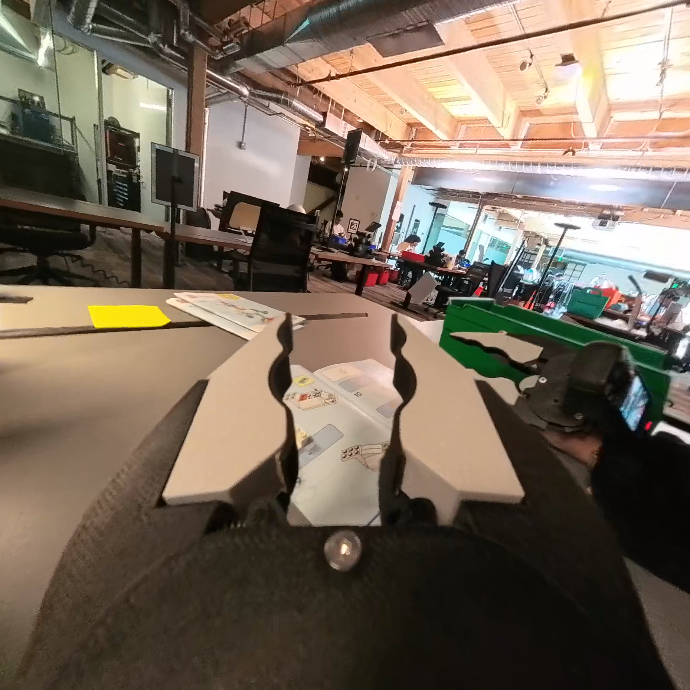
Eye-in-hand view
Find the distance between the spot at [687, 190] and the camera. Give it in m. ~4.296 m
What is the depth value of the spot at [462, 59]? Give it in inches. ~145.4 in
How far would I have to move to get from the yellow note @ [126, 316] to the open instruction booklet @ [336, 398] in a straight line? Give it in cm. ~30.7 cm
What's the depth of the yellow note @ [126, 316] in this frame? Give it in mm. ~385 mm
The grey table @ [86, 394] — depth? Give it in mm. ~239 mm
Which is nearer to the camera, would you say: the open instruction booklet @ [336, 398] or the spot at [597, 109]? the open instruction booklet @ [336, 398]
